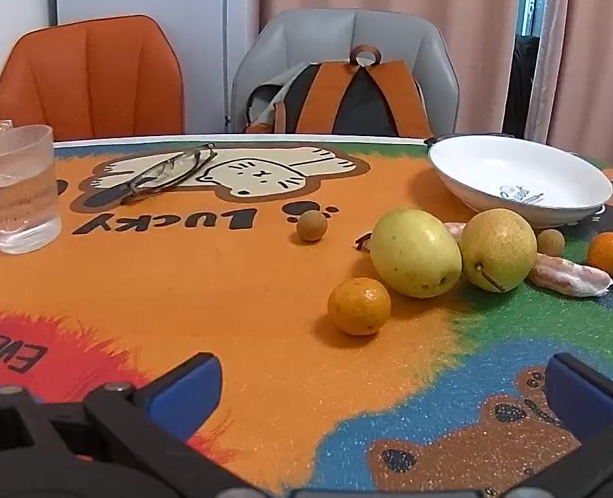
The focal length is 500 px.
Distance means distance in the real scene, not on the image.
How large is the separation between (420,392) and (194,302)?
0.172 metres

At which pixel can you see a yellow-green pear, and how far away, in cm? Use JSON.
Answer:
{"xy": [416, 252], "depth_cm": 32.2}

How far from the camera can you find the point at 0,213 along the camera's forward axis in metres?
0.386

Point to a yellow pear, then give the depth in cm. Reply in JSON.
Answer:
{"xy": [499, 250], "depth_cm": 31.9}

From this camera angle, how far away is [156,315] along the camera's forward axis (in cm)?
33.9

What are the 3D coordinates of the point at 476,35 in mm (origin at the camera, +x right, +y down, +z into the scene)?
(578, -758, 1553)

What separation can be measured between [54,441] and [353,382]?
227 mm

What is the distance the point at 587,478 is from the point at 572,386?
0.055 metres

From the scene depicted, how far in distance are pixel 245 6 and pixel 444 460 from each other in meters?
1.169

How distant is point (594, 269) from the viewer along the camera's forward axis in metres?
0.340

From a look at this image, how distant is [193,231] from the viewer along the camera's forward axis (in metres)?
0.442

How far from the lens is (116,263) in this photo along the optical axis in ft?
1.296

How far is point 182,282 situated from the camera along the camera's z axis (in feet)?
1.222

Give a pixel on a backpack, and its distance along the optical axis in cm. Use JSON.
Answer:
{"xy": [348, 98], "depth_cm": 90.8}

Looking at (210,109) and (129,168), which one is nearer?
(129,168)

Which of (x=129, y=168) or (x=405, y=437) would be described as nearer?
(x=405, y=437)

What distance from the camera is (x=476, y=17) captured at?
4.981 ft

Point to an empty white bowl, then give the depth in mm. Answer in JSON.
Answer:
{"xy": [524, 184], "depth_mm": 524}

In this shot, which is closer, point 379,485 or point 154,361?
point 379,485

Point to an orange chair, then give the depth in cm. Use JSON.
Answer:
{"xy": [89, 78], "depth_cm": 108.0}

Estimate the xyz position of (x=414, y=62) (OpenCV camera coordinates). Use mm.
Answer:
(216, -391, 961)

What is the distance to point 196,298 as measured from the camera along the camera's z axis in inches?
13.98
